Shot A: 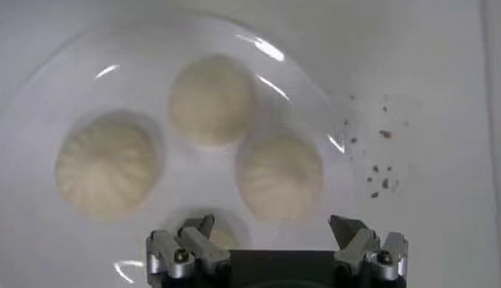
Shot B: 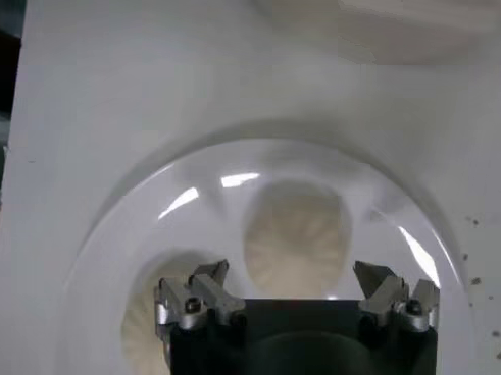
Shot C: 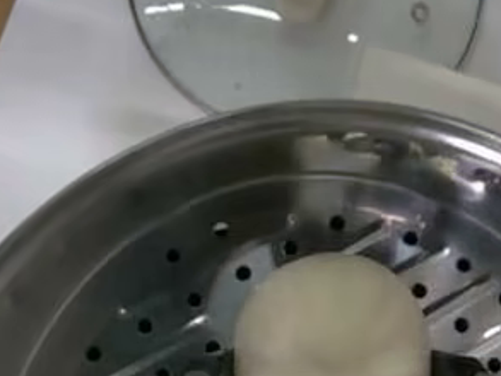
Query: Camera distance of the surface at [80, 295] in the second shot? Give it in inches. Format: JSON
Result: {"estimate_in": 10.5}
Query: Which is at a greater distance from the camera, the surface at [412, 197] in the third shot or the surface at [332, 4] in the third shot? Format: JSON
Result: {"estimate": "surface at [332, 4] in the third shot"}
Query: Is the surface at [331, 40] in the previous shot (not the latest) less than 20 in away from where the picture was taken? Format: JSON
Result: {"estimate": true}
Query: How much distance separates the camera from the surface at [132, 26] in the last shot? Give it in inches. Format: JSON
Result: {"estimate_in": 18.1}
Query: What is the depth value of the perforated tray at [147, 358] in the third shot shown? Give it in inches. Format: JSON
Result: {"estimate_in": 9.9}
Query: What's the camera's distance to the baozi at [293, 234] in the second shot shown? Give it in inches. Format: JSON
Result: {"estimate_in": 10.7}
